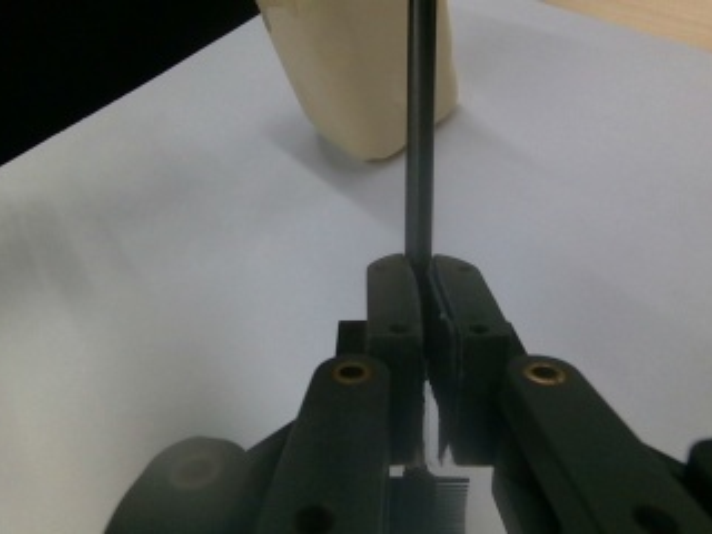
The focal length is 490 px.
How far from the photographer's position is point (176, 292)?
0.933ft

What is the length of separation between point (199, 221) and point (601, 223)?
237 millimetres

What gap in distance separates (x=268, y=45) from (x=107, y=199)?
0.196 metres

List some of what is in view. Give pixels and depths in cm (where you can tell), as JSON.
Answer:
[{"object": "stick", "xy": [419, 134]}, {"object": "cream cup", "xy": [379, 67], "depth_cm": 24.7}]

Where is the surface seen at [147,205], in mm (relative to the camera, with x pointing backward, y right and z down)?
(-344, -145, -43)

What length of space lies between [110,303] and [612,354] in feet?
0.896

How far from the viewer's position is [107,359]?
0.269 meters

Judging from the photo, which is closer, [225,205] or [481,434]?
[481,434]

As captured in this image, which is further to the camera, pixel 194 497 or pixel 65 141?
pixel 65 141

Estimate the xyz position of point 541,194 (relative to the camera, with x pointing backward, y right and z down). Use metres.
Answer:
(-0.248, 0.097, -0.038)

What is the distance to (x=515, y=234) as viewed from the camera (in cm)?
23.8

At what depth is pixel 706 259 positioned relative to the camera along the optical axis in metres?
0.201

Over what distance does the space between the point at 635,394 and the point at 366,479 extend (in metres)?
0.168

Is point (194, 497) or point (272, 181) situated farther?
point (272, 181)

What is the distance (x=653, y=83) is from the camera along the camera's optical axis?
27.0 cm

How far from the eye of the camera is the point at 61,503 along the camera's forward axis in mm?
226

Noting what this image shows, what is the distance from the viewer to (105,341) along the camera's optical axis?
0.278 m

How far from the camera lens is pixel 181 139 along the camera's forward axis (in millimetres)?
383
